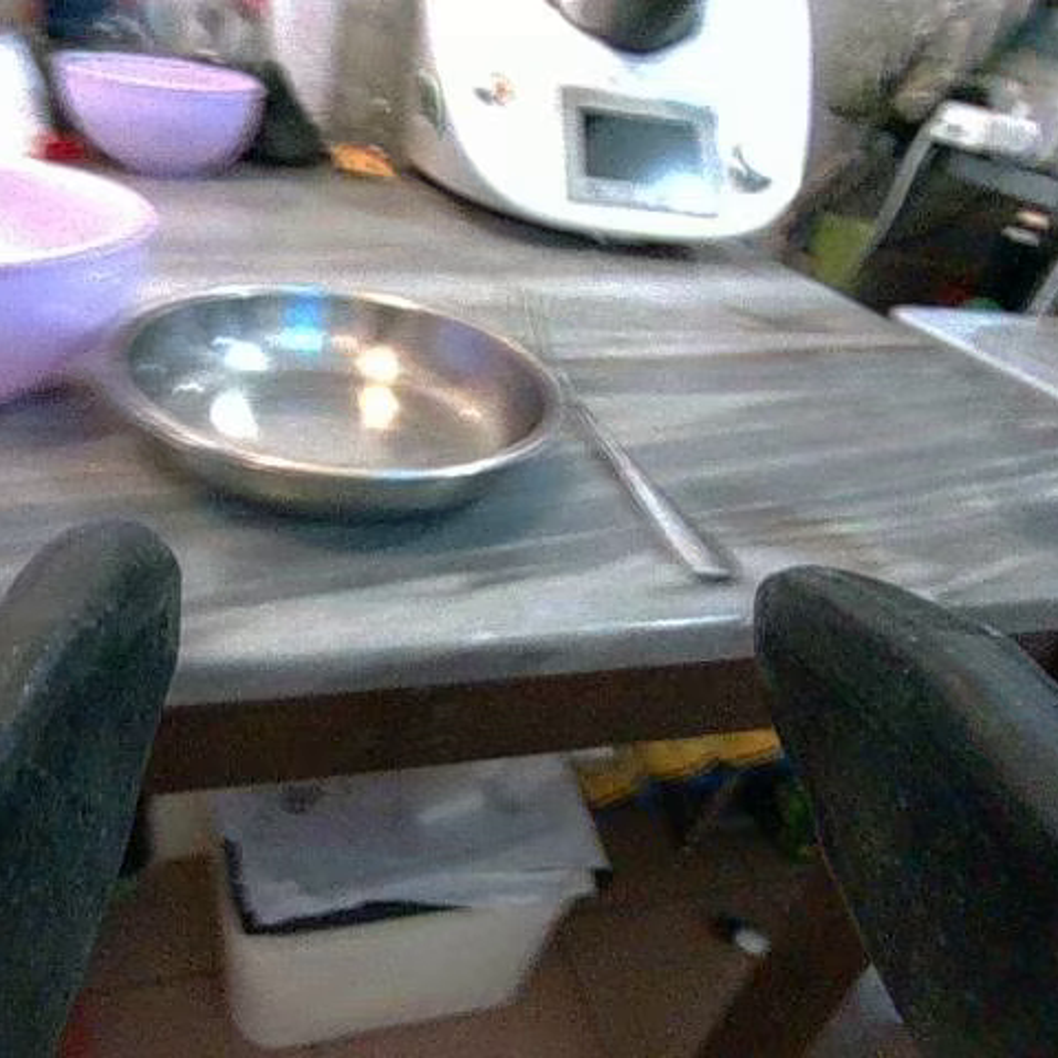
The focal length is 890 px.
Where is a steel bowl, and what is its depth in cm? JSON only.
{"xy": [305, 397], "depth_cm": 34.2}
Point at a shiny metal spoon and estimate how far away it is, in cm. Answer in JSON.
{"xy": [697, 552], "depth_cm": 30.5}
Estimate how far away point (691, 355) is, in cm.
47.5
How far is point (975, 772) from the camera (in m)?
0.06
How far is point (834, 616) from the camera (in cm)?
8.5
